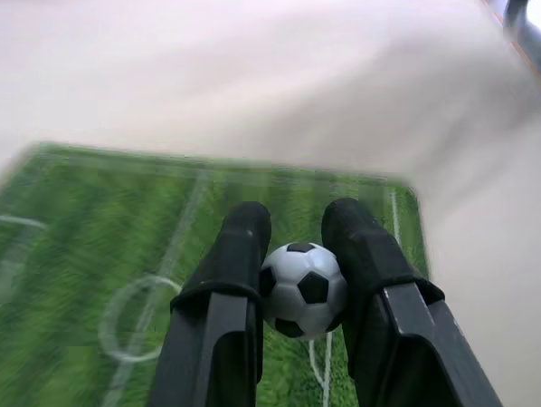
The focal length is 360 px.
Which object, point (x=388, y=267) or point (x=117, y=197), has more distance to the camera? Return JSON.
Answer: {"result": "point (x=117, y=197)"}
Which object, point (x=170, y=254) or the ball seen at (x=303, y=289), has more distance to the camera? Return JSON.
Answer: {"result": "point (x=170, y=254)"}
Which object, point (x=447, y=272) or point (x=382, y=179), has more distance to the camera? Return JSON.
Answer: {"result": "point (x=382, y=179)"}
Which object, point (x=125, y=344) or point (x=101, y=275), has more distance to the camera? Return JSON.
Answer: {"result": "point (x=101, y=275)"}
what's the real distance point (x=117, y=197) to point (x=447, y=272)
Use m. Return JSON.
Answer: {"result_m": 0.182}
